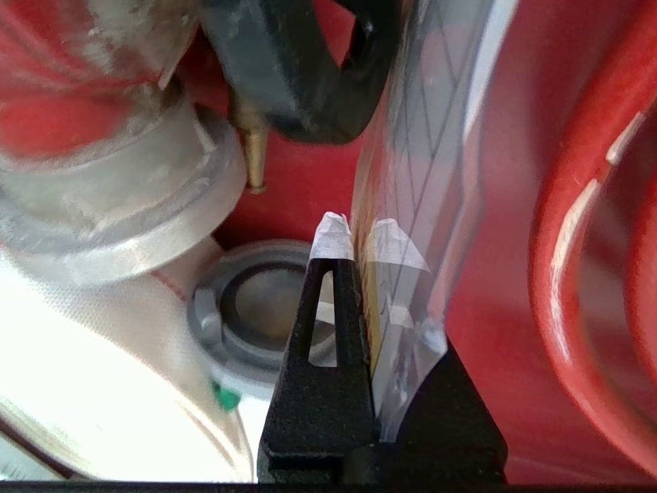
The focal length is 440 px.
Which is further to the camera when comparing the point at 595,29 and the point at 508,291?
the point at 508,291

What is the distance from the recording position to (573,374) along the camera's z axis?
0.20 metres

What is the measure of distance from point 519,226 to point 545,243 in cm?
8.1

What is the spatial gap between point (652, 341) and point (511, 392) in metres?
0.19

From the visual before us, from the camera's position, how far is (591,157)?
14.1 cm

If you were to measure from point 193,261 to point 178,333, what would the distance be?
0.05 meters

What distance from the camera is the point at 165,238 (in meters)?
0.17

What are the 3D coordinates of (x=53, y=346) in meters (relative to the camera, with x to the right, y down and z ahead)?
(-0.145, 0.053, 0.227)

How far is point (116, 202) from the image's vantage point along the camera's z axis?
0.16 meters

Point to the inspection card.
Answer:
[424, 157]

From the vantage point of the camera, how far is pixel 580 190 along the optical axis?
0.486 feet

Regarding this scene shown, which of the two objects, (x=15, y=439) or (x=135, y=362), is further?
(x=15, y=439)

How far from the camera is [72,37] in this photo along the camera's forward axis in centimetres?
11.1

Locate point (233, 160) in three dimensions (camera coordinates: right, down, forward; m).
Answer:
(-0.041, -0.037, 0.188)

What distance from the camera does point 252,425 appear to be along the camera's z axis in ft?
0.93

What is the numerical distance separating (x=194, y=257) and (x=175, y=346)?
0.186 ft

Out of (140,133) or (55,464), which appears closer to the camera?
(140,133)

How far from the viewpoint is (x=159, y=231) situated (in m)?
0.17
